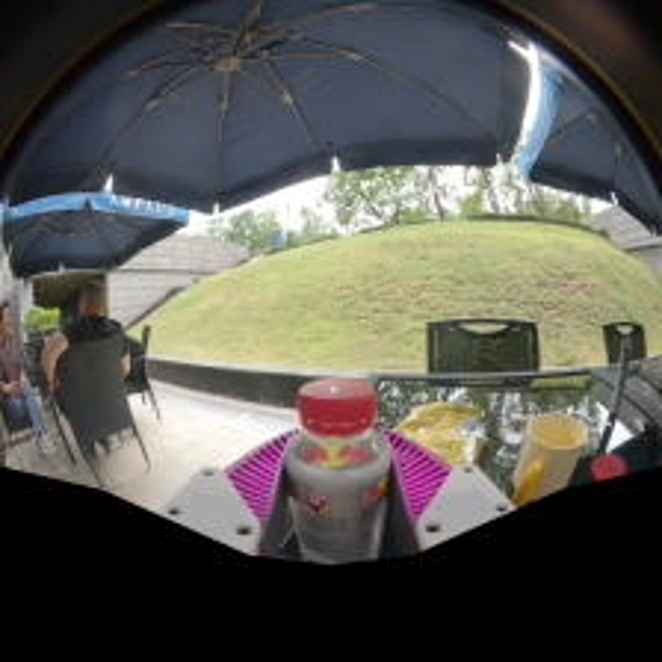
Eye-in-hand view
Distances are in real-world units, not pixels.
From point (438, 285) to point (246, 438) it is 3.1 meters.
Between point (243, 320) and point (246, 438), the one that lies farther from the camera is point (243, 320).
The distance of point (320, 217) from point (409, 125) is about 4.0 meters.
The vector from point (518, 492) to point (297, 205) has a length of 5.9 meters.
